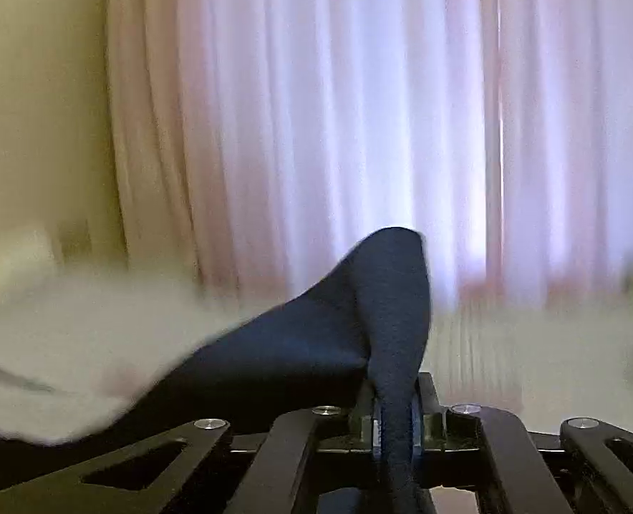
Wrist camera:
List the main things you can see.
Gripper, dark cloth, curtains, wall, pale blurry surface
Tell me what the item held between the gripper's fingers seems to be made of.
It seems to be made of soft, dark fabric.
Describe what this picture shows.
A black gripper holds up a piece of dark fabric above a pale, blurred surface, with light shining through pinkish curtains behind it.
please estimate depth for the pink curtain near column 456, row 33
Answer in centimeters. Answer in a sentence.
The depth is 126 centimeters.
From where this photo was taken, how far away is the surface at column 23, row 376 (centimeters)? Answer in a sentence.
I'd estimate 85 centimeters.
